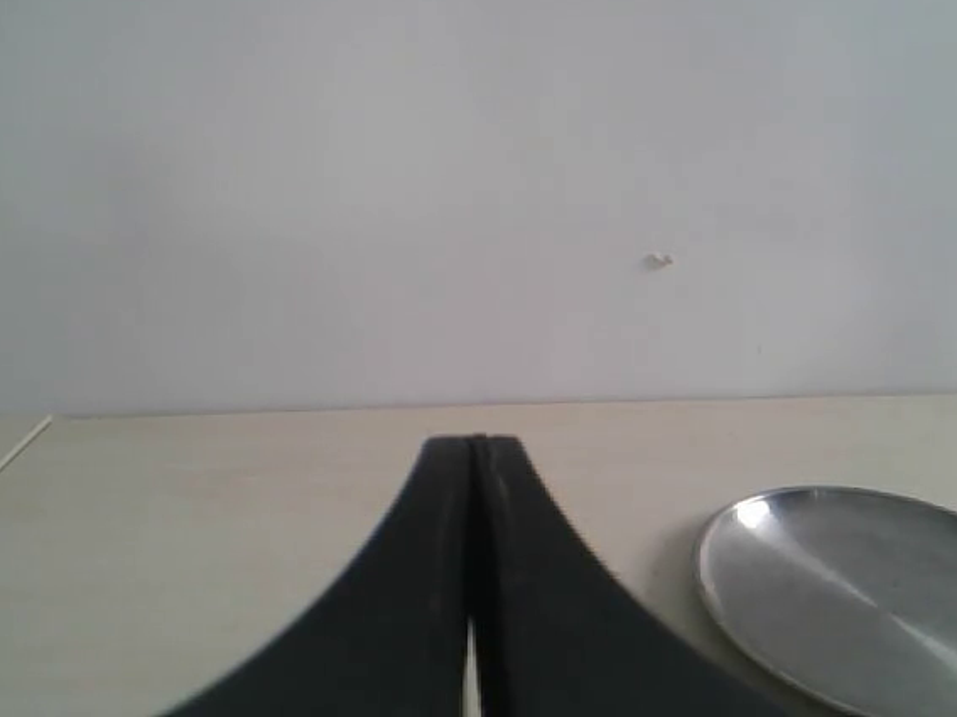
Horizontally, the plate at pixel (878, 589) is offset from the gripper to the right.
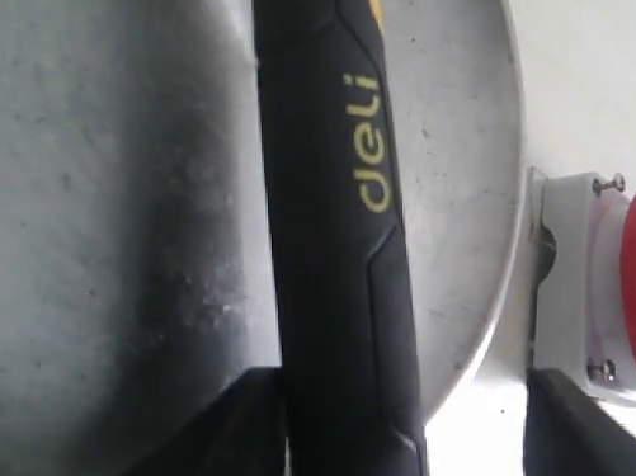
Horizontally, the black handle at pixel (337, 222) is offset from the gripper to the left.
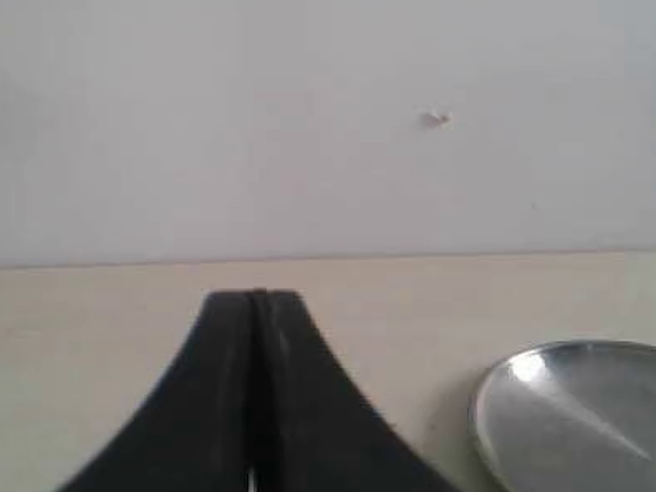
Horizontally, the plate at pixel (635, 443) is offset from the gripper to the right.
